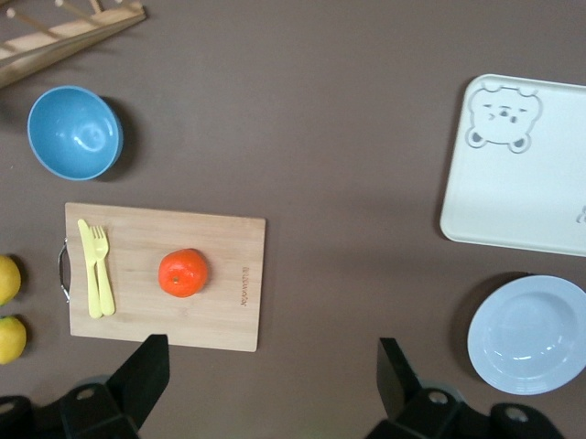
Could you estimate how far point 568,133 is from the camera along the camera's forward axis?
1.844 ft

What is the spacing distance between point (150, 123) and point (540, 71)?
0.619m

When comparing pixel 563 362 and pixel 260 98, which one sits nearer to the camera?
pixel 260 98

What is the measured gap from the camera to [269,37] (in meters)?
0.541

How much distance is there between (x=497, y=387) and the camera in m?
0.624

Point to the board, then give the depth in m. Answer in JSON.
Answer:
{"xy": [229, 302], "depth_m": 0.609}

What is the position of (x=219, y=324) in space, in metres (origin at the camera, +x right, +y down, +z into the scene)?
(-0.133, 0.176, 0.617)

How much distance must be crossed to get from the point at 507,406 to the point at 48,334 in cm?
75.3

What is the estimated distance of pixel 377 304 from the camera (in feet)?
2.040

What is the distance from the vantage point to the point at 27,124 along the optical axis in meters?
0.567

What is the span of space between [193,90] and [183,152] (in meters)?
0.099

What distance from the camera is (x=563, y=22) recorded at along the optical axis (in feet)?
1.754

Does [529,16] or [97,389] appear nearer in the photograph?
[97,389]

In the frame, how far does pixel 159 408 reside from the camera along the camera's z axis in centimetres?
66.3

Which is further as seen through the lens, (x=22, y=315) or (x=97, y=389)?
(x=22, y=315)

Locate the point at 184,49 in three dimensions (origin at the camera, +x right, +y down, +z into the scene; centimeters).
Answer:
(-17.2, -26.9, 54.5)

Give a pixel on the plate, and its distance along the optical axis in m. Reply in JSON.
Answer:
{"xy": [529, 334], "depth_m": 0.626}

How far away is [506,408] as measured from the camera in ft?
0.330

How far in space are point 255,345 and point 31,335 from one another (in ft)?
1.336
